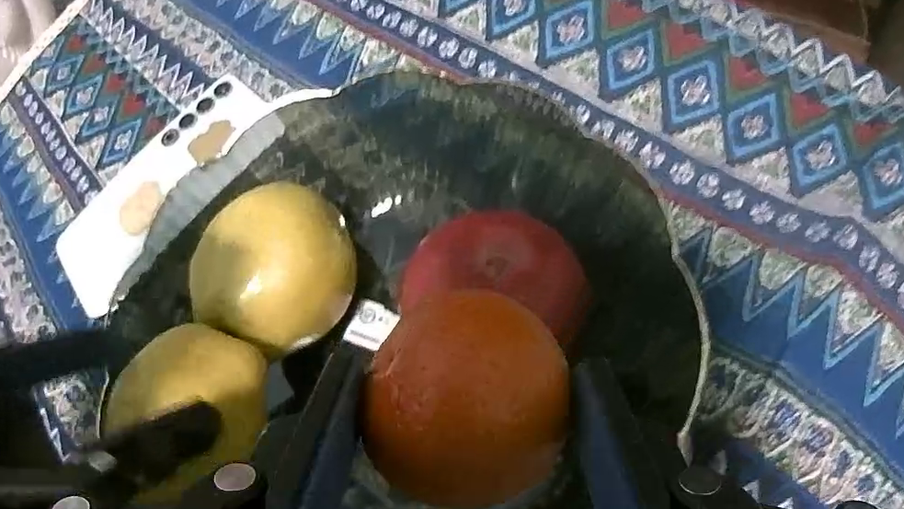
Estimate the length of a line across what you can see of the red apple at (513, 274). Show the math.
Real span ≈ 6.4 cm
Opposite edges: (413, 252), (590, 292)
Apparent span = sqrt((590 - 413)^2 + (292 - 252)^2) = 181 px
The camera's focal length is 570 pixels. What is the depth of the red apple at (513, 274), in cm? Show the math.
Distance from the camera = focal length * real span / apparent span = 570 * 6.4 / 181 = 20.2 cm
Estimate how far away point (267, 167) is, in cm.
28.8
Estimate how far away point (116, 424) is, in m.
0.15
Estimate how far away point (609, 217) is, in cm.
20.4
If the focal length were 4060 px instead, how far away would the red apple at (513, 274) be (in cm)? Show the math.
Distance from the camera = focal length * real span / apparent span = 4060 * 6.4 / 181 = 143.6 cm
